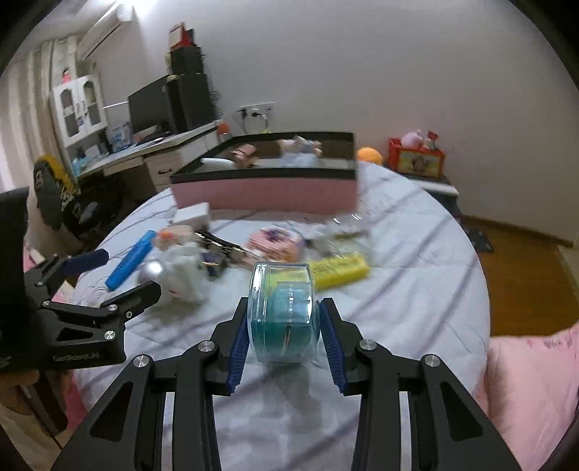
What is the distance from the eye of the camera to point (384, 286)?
0.17 meters

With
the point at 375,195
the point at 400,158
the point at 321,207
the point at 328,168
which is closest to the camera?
the point at 328,168

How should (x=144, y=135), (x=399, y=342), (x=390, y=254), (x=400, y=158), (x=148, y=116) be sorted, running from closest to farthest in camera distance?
(x=399, y=342) < (x=390, y=254) < (x=400, y=158) < (x=148, y=116) < (x=144, y=135)

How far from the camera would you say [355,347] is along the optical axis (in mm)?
74

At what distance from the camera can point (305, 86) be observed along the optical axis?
1089mm

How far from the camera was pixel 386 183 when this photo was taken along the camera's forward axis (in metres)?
0.32

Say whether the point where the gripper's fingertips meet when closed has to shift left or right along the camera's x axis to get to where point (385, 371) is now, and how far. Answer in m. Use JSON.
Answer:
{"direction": "right", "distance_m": 0.032}

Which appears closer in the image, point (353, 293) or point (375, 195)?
point (353, 293)

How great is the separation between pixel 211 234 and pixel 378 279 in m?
0.20

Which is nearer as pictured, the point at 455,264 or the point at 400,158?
the point at 455,264

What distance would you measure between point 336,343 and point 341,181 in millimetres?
203

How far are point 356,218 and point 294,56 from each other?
4.335 ft

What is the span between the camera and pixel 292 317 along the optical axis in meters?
0.10

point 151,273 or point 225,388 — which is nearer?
point 225,388

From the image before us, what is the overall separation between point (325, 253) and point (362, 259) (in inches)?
1.54

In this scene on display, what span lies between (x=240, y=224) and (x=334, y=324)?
209mm

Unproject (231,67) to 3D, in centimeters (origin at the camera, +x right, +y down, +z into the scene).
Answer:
(-34.7, -118.2, 107.5)

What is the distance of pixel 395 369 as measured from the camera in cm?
6.1

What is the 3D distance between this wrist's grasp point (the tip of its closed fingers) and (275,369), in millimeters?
44

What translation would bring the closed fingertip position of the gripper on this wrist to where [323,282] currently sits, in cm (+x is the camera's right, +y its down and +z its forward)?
(3.0, -0.9, 5.0)

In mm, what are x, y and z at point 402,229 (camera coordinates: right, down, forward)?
(134, -22, 229)

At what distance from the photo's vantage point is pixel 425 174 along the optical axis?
1042 millimetres

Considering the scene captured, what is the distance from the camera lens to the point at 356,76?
38.00 inches

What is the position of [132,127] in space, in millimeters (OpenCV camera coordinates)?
(-1275, -1010, 1336)

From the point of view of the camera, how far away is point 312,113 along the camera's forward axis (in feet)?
3.92

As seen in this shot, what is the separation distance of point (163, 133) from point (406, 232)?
5.351 feet

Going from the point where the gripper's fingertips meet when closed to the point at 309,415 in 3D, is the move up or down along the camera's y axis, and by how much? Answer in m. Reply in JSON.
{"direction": "down", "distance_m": 0.062}
